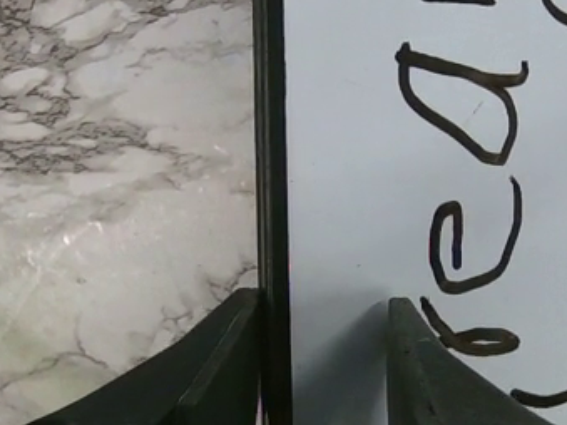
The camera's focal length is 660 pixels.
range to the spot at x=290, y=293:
0.13m.
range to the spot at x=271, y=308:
0.13m.
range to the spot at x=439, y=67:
0.16m.
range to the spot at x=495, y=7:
0.16m.
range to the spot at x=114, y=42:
0.31m.
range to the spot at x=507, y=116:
0.16m.
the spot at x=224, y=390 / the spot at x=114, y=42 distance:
0.23m.
